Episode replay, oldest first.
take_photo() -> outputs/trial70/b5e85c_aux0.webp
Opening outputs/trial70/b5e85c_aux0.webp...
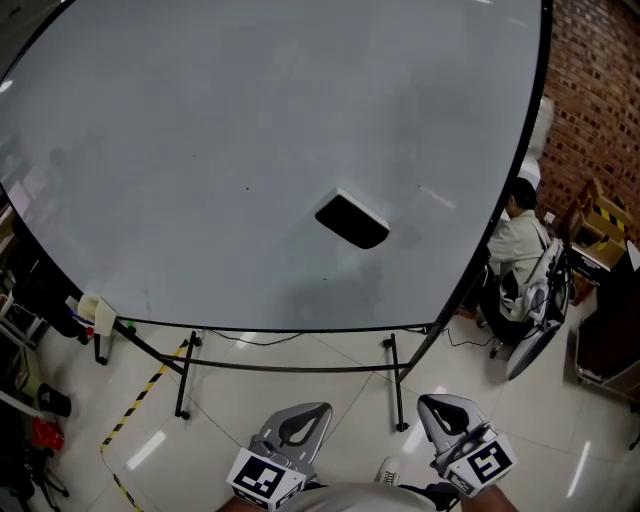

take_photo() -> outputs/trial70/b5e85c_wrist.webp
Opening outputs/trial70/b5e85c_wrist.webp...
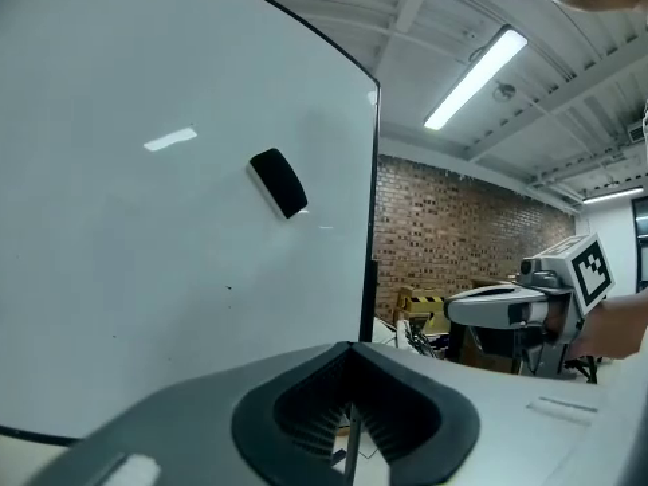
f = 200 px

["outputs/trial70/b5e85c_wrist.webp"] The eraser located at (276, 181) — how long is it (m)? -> About 0.113 m.
